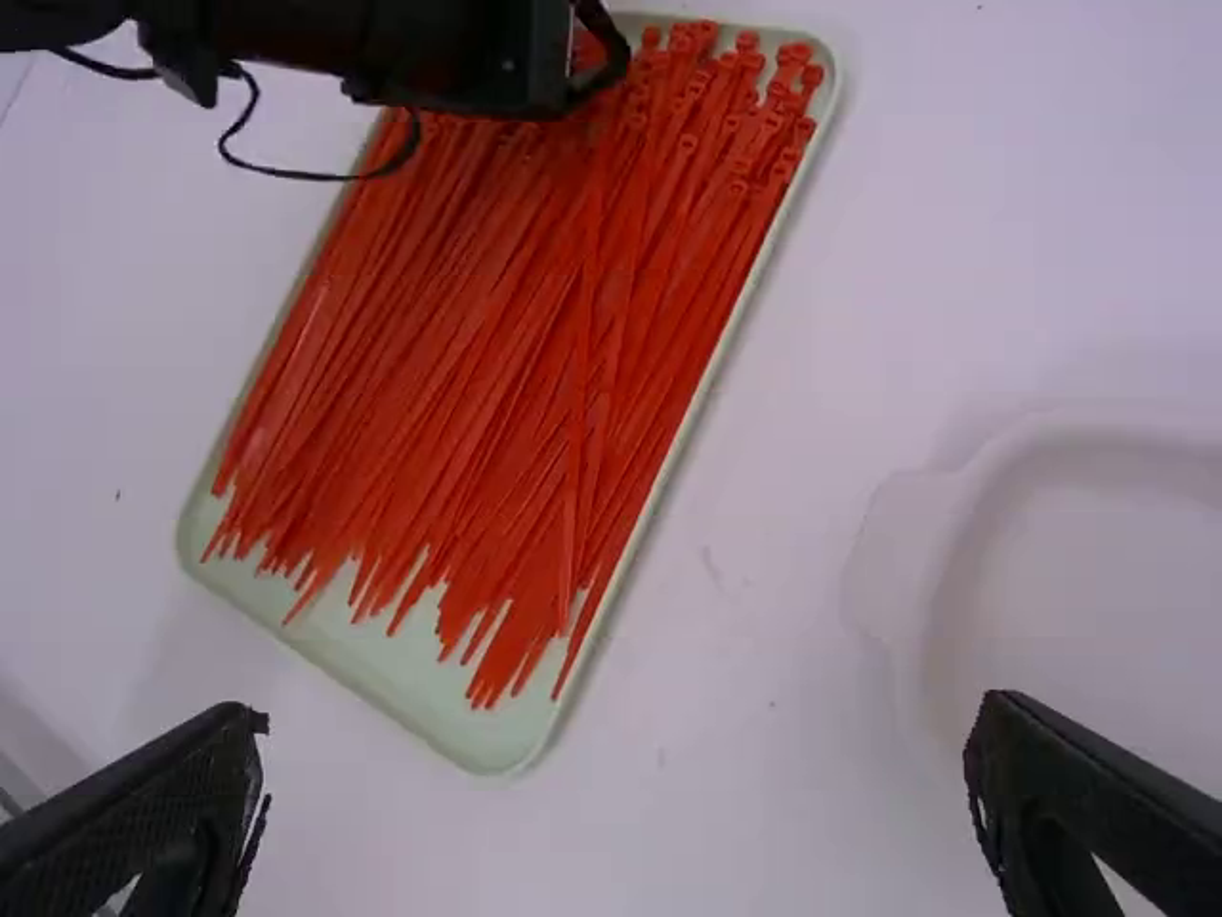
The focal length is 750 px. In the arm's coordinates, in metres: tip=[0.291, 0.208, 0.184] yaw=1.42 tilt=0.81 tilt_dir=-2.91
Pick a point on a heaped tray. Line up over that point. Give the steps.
Heaped tray: at (396, 673)
Going straight down, the gripper lands at: (826, 700)
Error right in the image ≈ -0.201 m
Error up in the image ≈ 0.013 m
Image right, in the arm's axes = (cos(yaw), sin(yaw)) = (cos(1.42), sin(1.42)) = (0.150, 0.989)
Image up, in the arm's axes = (-sin(yaw), cos(yaw)) = (-0.989, 0.150)
Move = error right × image right + error up × image up = -0.201 × (0.150, 0.989) + 0.013 × (-0.989, 0.150) = (-0.043, -0.197) m
Goal = tip + move = (0.291, 0.208) + (-0.043, -0.197) = (0.248, 0.011) m
Length of the move = √((-0.043)² + (-0.197)²) = 0.202 m
Lined up before the move (within 0.02 m)? 0.202 ≥ 0.02, so no
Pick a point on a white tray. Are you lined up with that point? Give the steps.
White tray: at (1051, 568)
Going straight down, the gripper lands at: (826, 700)
Error right in the image ≈ 0.084 m
Error up in the image ≈ 0.045 m
Image right, in the arm's axes = (cos(yaw), sin(yaw)) = (cos(1.42), sin(1.42)) = (0.150, 0.989)
Image up, in the arm's axes = (-sin(yaw), cos(yaw)) = (-0.989, 0.150)
Move = error right × image right + error up × image up = 0.084 × (0.150, 0.989) + 0.045 × (-0.989, 0.150) = (-0.032, 0.090) m
Goal = tip + move = (0.291, 0.208) + (-0.032, 0.090) = (0.259, 0.298) m
Length of the move = √((-0.032)² + 0.090²) = 0.096 m
Lined up (within 0.02 m)? 0.096 ≥ 0.02, so no
